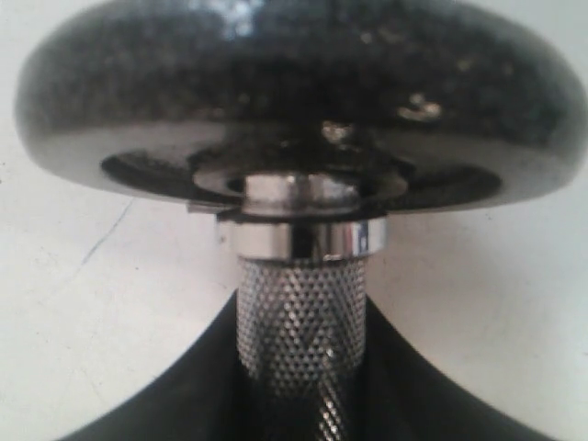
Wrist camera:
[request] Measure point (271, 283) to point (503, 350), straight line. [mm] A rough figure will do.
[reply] 90
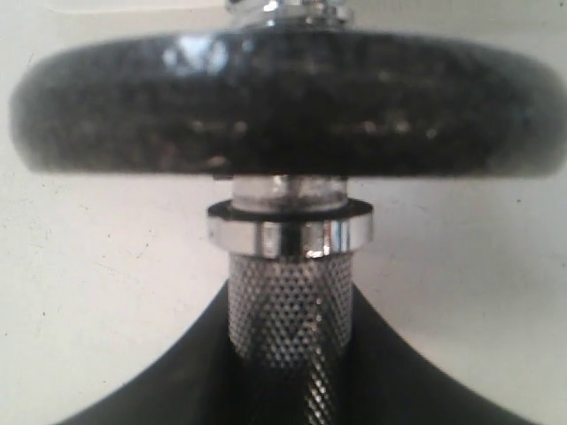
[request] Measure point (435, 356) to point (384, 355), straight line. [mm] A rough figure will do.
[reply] 81
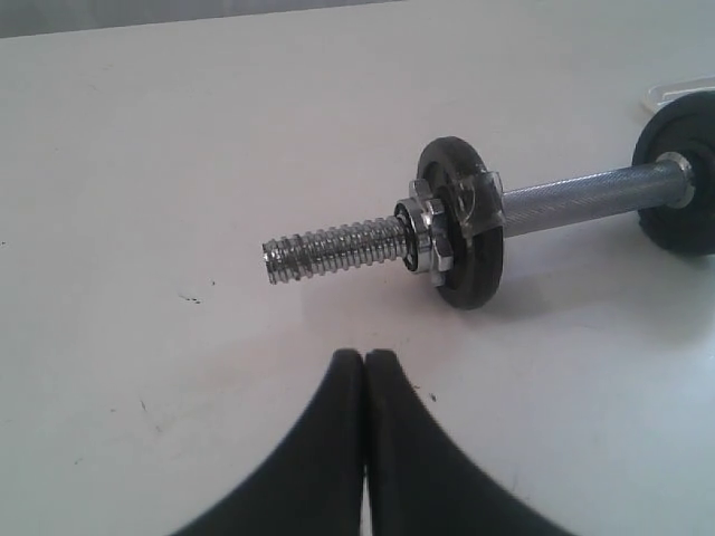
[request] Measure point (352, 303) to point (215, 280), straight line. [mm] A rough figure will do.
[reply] 85
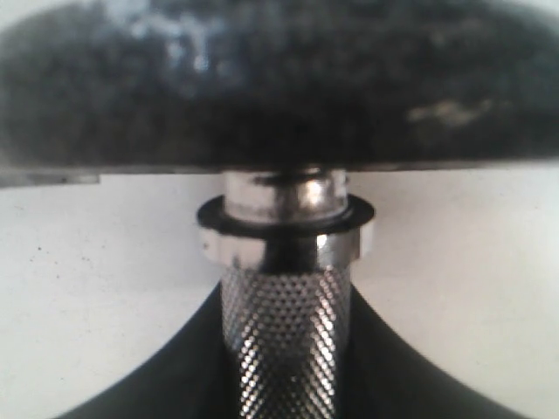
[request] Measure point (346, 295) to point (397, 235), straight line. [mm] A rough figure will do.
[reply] 53
